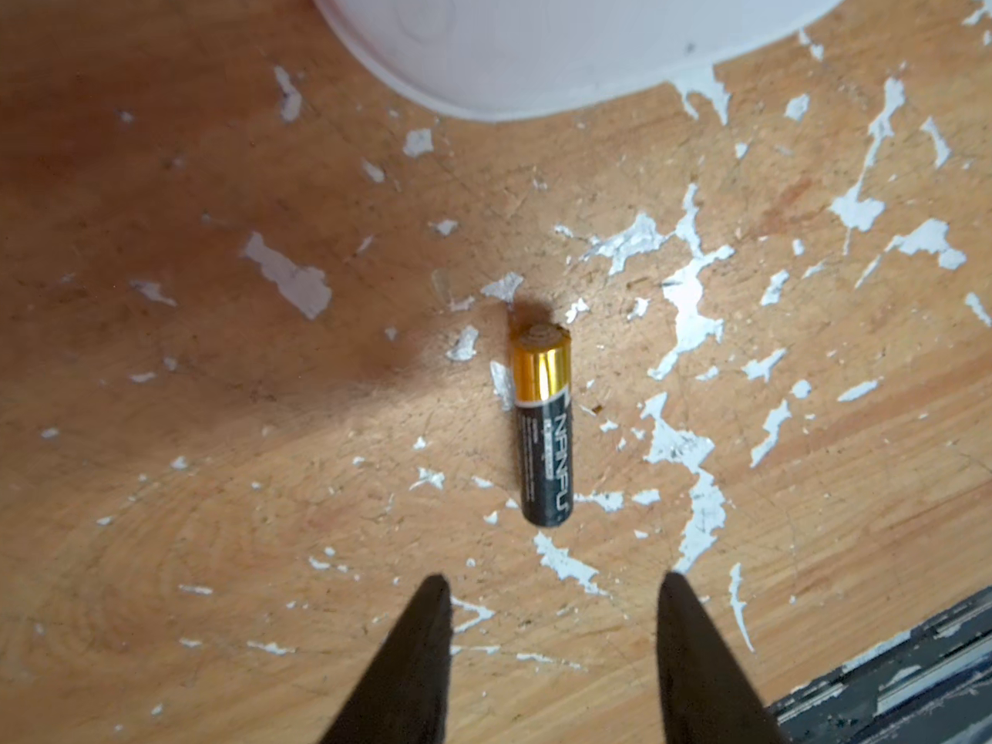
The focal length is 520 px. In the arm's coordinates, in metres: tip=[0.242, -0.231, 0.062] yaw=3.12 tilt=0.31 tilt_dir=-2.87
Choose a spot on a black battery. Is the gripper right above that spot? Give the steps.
Black battery: pixel (545, 438)
Spot straight below the gripper: (502, 450)
Error right in the picture ≈ 0.008 m
Error up in the picture ≈ 0.011 m
Picture right, in the arm's axes = (cos(yaw), sin(yaw)) = (cos(3.12), sin(3.12)) = (-1.000, 0.022)
Picture up, in the arm's axes = (-sin(yaw), cos(yaw)) = (-0.022, -1.000)
Move = error right × picture right + error up × picture up = 0.008 × (-1.000, 0.022) + 0.011 × (-0.022, -1.000) = (-0.008, -0.011) m
Target = tip + move = (0.242, -0.231) + (-0.008, -0.011) = (0.234, -0.242) m
Length of the move = √((-0.008)² + (-0.011)²) = 0.014 m
Lined up (within 0.02 m)? 0.014 < 0.02, so yes
